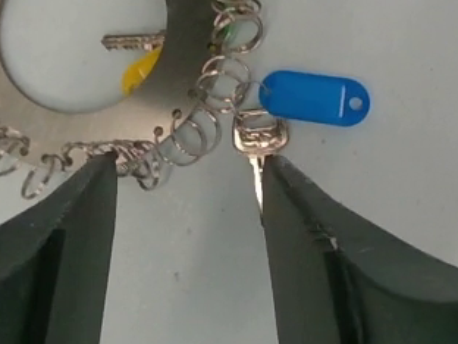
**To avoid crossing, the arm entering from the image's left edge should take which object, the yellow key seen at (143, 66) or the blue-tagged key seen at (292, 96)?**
The yellow key

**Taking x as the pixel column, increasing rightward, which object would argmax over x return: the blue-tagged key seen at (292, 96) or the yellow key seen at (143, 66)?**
The blue-tagged key

